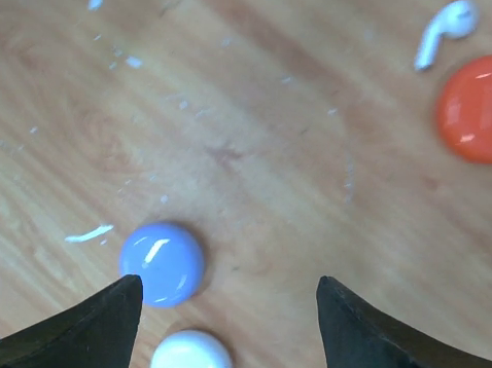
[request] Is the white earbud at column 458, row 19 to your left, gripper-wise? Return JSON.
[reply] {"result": false}
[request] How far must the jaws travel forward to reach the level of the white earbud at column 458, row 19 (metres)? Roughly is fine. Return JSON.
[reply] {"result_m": 0.11}
